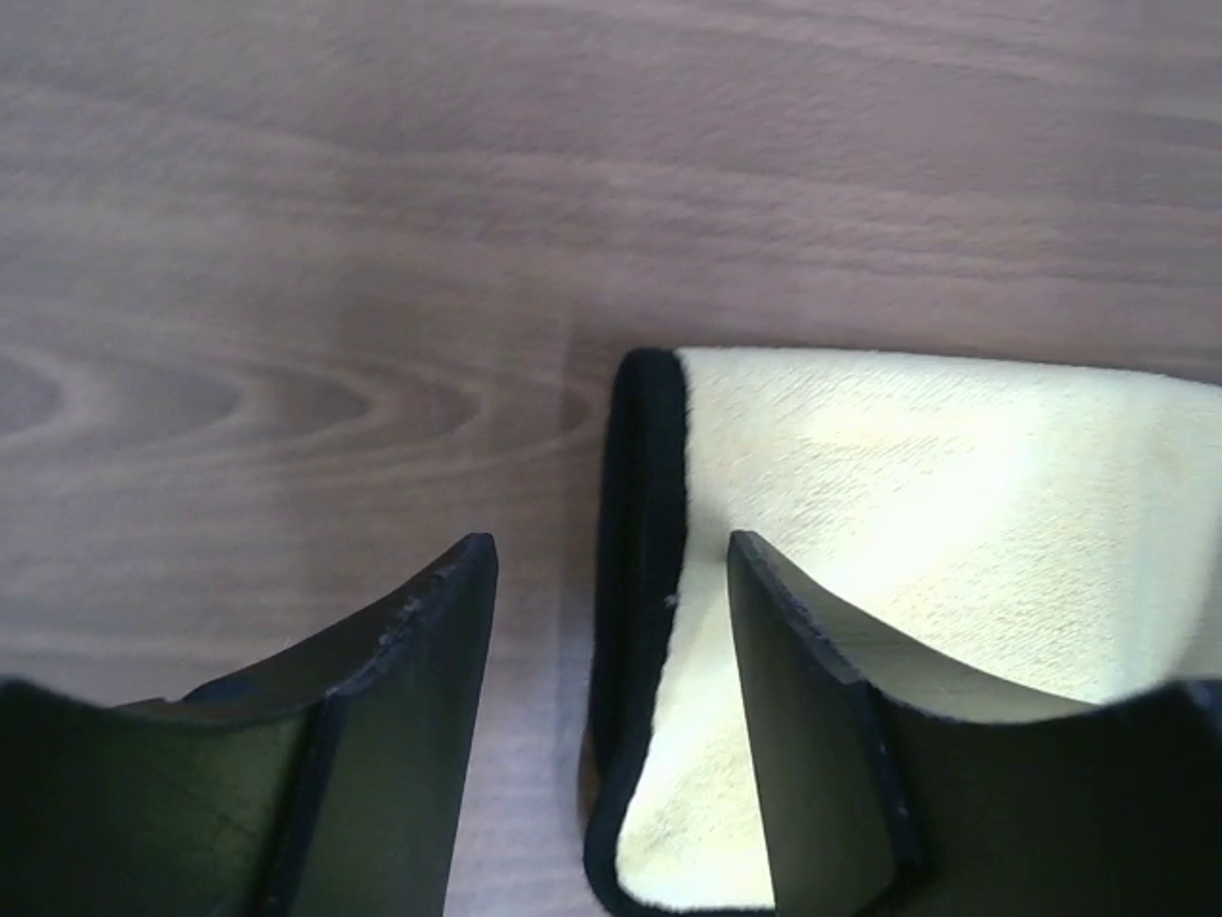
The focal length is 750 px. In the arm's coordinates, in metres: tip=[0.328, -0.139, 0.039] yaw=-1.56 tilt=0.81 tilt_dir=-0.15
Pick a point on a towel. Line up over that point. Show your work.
Towel: at (1020, 514)
Where the gripper would land: (587, 518)
Error right in the picture ~ 0.110 m
Error up in the picture ~ -0.002 m
Picture right, in the arm's axes = (cos(yaw), sin(yaw)) = (cos(-1.56), sin(-1.56)) = (0.011, -1.000)
Picture up, in the arm's axes = (-sin(yaw), cos(yaw)) = (1.000, 0.011)
Move = error right * picture right + error up * picture up = 0.110 * (0.011, -1.000) + (-0.002) * (1.000, 0.011) = (-0.001, -0.110) m
New position = tip + move = (0.328, -0.139) + (-0.001, -0.110) = (0.327, -0.249) m
Length of the move = sqrt((-0.001)**2 + (-0.110)**2) = 0.110 m
Lined up before moving (within 0.02 m)? 0.110 >= 0.02, so no
